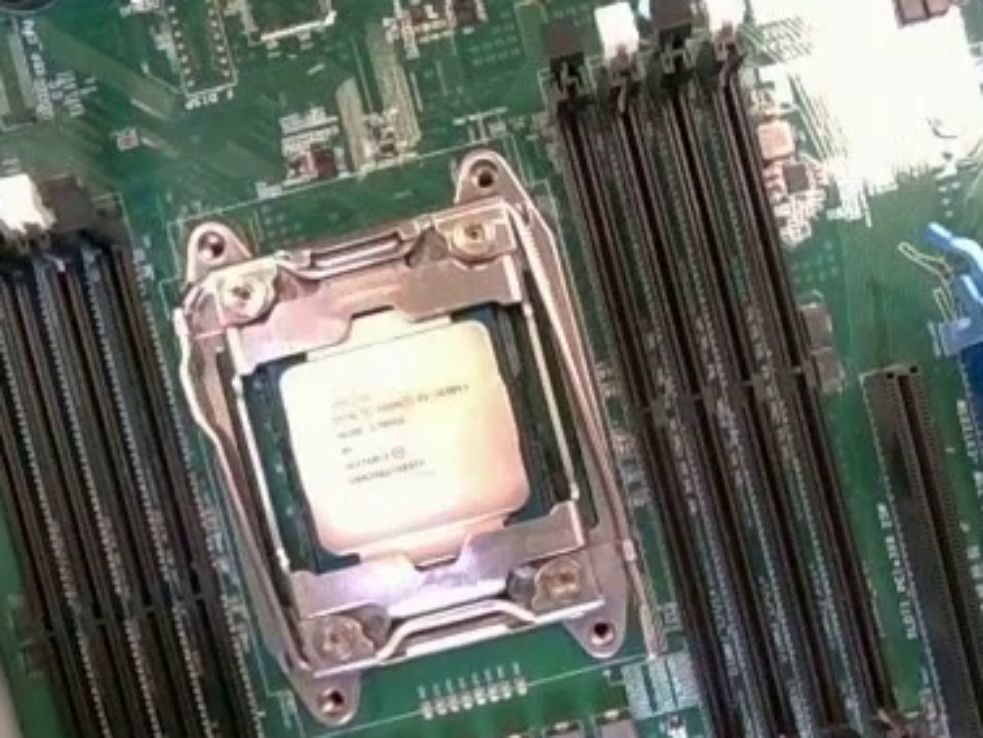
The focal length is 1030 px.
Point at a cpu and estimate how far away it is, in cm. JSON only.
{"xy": [402, 439], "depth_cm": 19.8}
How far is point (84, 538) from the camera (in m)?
0.204
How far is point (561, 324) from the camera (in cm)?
20.2
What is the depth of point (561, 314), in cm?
20.2
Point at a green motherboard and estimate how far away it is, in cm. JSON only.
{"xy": [447, 43], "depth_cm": 20.4}
